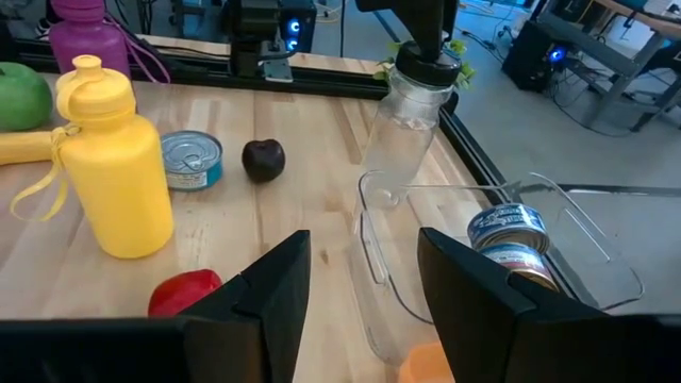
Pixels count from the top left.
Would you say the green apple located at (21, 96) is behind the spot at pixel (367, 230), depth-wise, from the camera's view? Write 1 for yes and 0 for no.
1
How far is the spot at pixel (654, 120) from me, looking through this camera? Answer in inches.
128.4 inches
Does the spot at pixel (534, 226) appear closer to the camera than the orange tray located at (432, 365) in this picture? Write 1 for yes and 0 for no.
0
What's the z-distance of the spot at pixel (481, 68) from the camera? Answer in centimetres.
347.4 centimetres
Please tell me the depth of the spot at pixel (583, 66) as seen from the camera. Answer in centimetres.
312.7 centimetres
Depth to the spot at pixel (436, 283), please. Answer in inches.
3.6 inches
